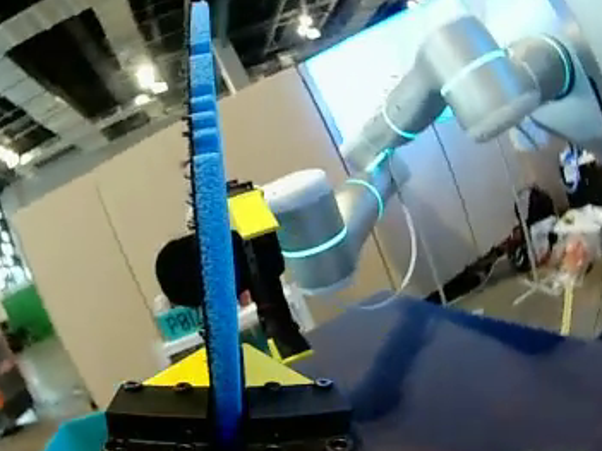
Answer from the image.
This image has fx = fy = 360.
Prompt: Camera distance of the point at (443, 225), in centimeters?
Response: 247.7cm

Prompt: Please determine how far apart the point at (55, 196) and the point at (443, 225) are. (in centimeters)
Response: 278.7cm

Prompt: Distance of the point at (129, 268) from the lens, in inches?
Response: 88.6in

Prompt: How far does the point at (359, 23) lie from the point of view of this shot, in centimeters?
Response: 683.4cm

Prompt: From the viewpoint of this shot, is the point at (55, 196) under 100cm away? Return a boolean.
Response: false

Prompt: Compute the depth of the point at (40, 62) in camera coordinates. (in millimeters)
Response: 4378mm

